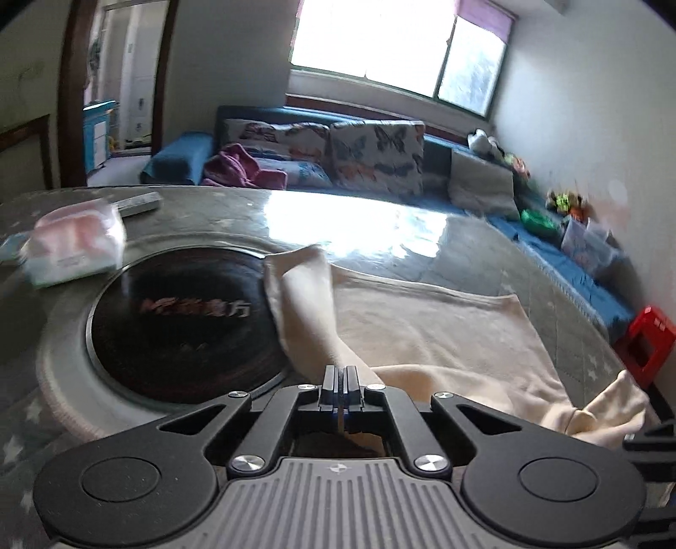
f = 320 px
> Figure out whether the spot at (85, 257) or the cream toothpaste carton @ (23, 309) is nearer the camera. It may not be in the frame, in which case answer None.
None
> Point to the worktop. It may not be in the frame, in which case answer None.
(423, 228)
